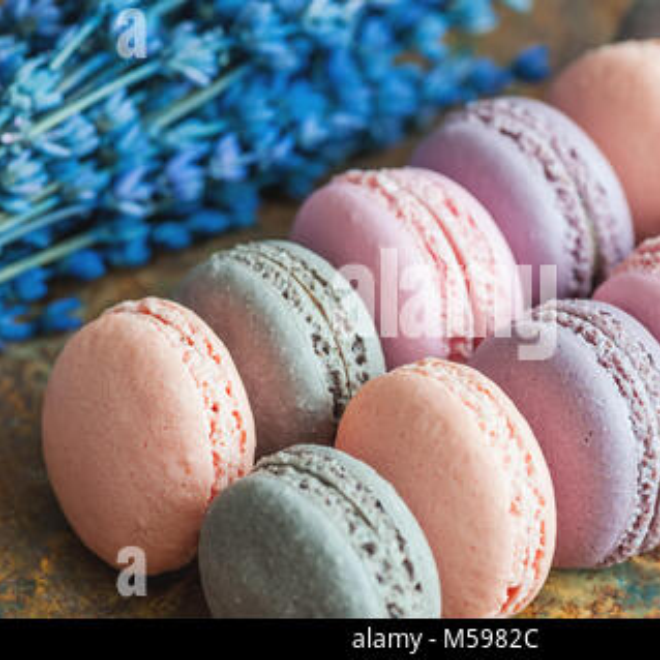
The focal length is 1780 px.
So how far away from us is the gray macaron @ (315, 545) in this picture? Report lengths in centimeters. 26.5 cm
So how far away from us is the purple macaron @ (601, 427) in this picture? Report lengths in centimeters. 29.4 cm
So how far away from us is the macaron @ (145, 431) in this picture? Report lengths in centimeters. 29.0 cm
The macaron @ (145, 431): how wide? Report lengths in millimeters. 45 mm
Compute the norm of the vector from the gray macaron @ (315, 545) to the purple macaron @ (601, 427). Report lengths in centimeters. 5.6 cm
